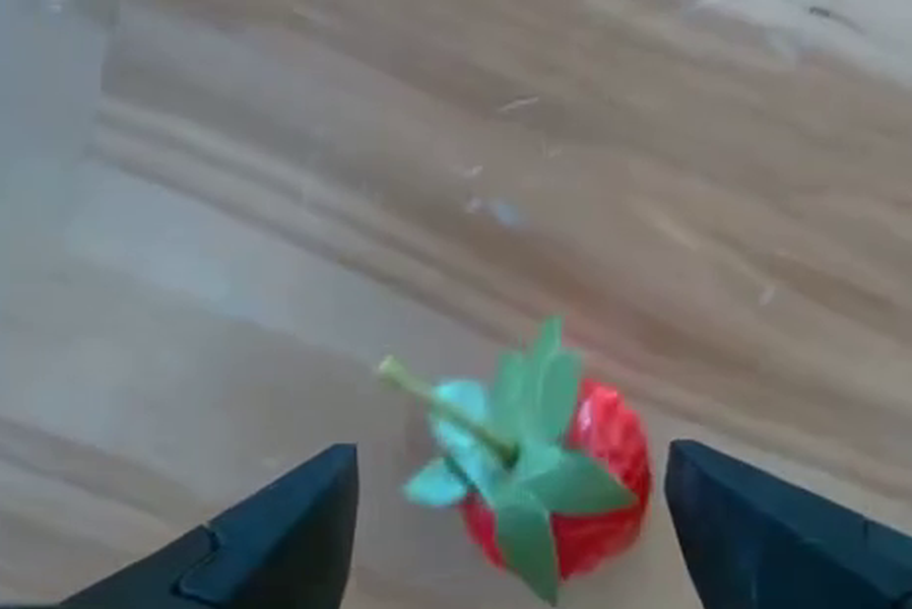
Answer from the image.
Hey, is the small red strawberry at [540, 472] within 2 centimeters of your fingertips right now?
Yes
